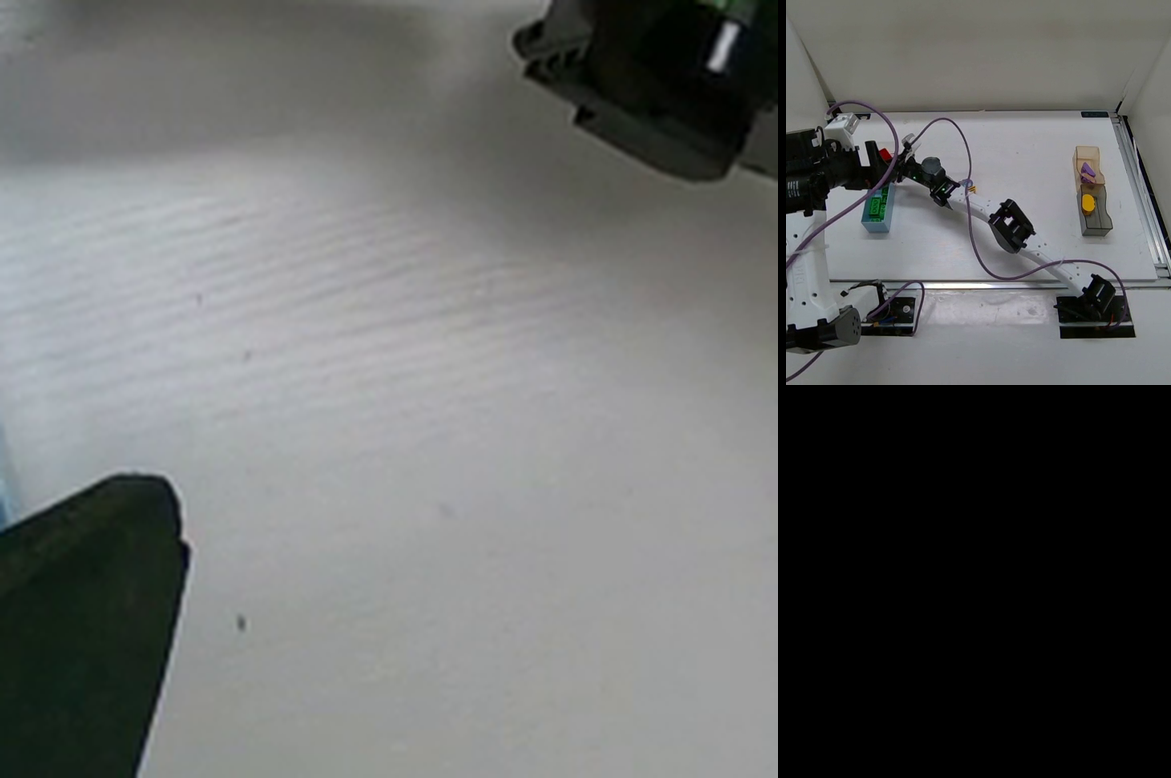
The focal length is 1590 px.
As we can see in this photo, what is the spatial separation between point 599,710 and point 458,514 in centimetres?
7.5

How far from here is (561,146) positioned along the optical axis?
489mm

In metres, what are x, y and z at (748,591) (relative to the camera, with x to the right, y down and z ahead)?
(0.114, 0.064, 0.495)

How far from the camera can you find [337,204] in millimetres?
476

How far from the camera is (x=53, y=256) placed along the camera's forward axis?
0.463 metres

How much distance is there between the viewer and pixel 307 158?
47.5cm

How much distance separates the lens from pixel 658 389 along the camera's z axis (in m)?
0.492

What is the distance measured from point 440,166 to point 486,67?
35 millimetres

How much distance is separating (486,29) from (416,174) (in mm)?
51

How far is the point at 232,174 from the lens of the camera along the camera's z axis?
1.547 feet

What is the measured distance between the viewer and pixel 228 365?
1.540 ft

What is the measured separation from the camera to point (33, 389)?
0.460 m

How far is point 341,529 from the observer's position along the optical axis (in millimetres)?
474

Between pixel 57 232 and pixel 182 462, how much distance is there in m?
0.073

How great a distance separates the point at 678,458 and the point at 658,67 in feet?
0.535

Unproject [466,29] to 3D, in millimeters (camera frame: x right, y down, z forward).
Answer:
(24, -110, 485)

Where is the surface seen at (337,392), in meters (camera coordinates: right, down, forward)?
(-0.014, 0.001, 0.475)

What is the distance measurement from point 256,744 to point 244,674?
0.020 metres
